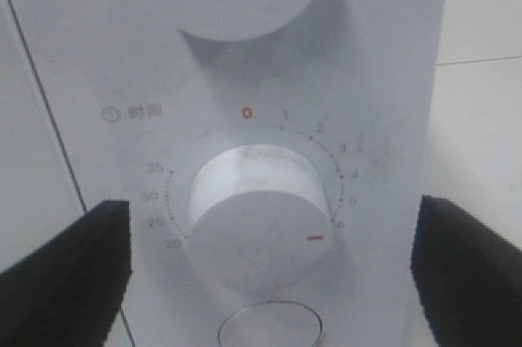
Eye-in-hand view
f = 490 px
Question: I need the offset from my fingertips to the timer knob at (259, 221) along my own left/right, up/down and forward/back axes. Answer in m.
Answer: left: 0.003 m, then up: 0.003 m, then forward: 0.001 m

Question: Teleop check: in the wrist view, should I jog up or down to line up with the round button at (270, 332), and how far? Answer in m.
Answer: down: 0.061 m

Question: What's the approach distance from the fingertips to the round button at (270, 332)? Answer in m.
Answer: about 0.030 m

